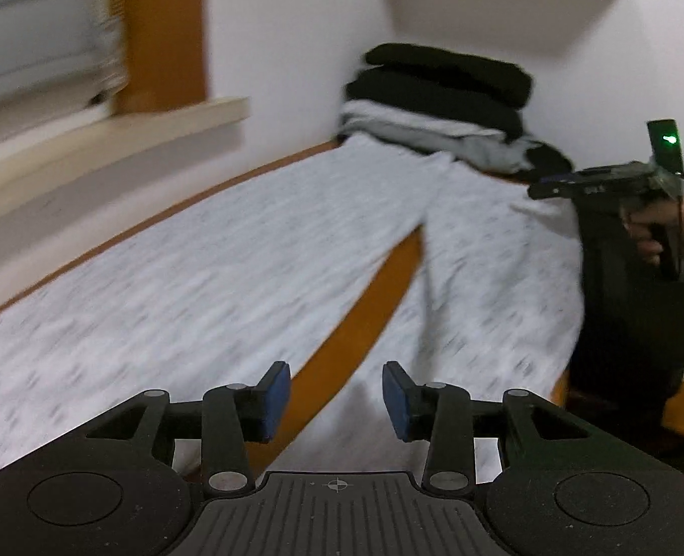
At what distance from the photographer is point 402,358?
22.0 cm

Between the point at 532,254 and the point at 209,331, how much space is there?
29.5 centimetres

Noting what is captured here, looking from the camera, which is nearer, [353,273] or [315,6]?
[353,273]

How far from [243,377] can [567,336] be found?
214 mm

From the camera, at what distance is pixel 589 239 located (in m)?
0.586

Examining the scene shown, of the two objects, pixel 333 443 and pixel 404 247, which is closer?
pixel 333 443

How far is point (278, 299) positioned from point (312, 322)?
34 millimetres

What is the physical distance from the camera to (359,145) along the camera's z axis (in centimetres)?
61.0

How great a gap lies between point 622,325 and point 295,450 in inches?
23.36

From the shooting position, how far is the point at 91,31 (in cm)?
27.9

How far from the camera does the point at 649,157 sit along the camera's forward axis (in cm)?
61.4

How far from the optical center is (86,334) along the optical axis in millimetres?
211

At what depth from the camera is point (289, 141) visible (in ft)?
1.855

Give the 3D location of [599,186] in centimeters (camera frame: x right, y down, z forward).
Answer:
(26.3, -9.3, 30.9)

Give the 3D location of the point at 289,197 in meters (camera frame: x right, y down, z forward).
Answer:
(-0.060, -0.092, 0.422)

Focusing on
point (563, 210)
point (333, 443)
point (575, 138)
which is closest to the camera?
point (333, 443)

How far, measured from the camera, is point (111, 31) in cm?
28.4

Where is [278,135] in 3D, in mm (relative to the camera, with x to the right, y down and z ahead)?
(-96, -218, 539)

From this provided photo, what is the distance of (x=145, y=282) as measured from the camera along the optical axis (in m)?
0.270

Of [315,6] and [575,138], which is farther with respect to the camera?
[575,138]

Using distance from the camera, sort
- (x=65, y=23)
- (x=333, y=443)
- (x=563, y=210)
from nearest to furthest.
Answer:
(x=333, y=443) < (x=65, y=23) < (x=563, y=210)

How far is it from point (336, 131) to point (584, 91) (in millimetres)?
570
